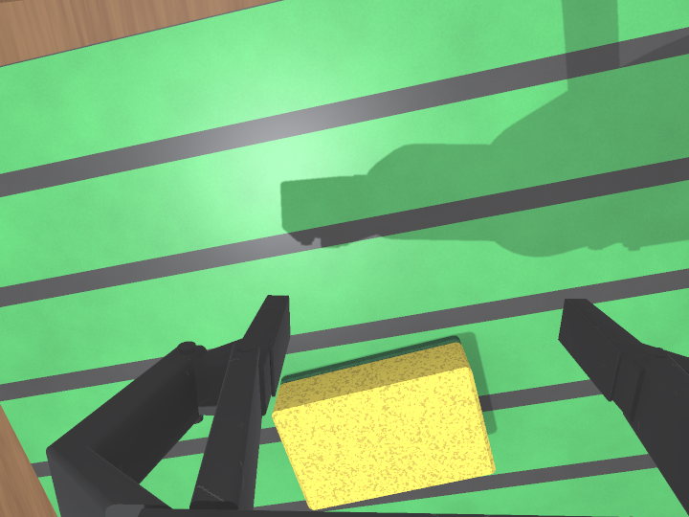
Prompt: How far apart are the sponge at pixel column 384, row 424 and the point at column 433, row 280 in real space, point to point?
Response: Roughly 72 mm.

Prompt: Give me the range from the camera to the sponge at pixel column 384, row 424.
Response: Roughly 230 mm.

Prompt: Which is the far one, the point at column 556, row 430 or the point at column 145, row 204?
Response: The point at column 556, row 430.

